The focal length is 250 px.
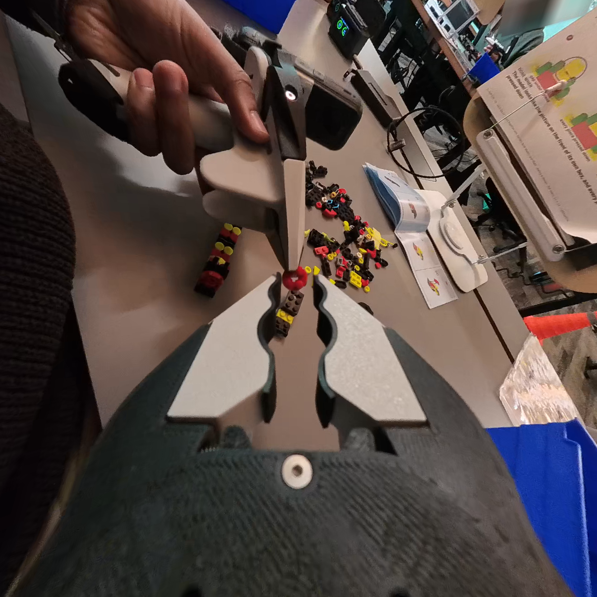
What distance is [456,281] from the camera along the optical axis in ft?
1.498

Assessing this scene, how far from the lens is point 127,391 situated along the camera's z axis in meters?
0.159

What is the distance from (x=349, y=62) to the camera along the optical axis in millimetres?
570

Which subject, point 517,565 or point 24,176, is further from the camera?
point 24,176

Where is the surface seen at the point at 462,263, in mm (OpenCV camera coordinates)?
(327, -69, 499)

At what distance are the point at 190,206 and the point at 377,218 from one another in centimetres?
28.1

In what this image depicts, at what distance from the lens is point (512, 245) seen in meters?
3.091

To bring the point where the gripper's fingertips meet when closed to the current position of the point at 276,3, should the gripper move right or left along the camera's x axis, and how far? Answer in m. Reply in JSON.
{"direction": "left", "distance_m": 0.035}

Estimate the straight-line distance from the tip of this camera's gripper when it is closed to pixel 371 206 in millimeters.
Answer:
305

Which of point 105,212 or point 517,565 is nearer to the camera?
point 517,565

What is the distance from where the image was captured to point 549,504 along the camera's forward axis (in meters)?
0.217

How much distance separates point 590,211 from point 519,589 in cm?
47.6

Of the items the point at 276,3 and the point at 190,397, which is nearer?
the point at 190,397

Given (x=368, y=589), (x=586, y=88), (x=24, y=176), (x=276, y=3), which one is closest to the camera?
(x=368, y=589)

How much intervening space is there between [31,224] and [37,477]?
4.95 inches

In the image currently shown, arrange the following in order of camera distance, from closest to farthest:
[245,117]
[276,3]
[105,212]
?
[245,117] < [105,212] < [276,3]

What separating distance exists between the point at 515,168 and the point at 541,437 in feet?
1.189

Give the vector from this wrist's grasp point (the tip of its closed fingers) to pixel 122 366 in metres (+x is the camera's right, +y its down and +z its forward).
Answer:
(-0.113, 0.058, 0.009)

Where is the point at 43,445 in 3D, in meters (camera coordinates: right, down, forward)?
(-0.133, 0.077, 0.130)

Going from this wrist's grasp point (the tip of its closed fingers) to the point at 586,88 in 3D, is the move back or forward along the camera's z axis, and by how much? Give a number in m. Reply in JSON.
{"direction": "forward", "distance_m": 0.170}

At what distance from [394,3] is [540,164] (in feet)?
7.264

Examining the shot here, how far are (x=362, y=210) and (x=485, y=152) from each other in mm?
203

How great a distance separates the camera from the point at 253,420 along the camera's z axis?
2.80 inches

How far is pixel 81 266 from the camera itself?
0.169 m

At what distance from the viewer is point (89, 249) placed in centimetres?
17.4

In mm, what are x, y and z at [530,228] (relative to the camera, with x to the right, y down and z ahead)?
(330, -100, 355)

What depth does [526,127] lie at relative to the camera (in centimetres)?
34.9
